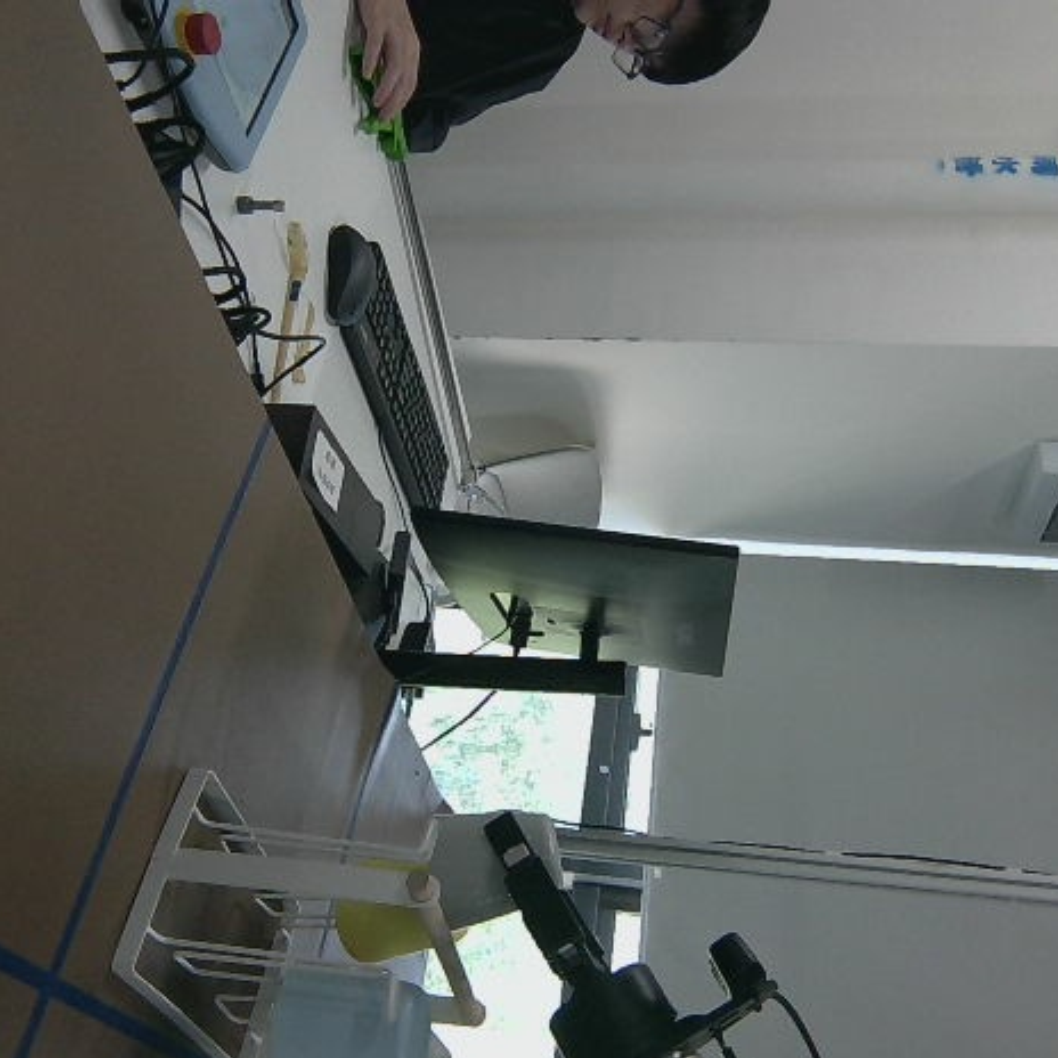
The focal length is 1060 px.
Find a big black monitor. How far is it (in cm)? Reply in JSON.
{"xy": [603, 598], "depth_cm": 113.8}
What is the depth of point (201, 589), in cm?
69.0
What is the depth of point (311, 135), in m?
1.076
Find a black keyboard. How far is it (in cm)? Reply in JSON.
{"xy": [379, 343], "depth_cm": 126.3}
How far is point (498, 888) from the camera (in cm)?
67.2
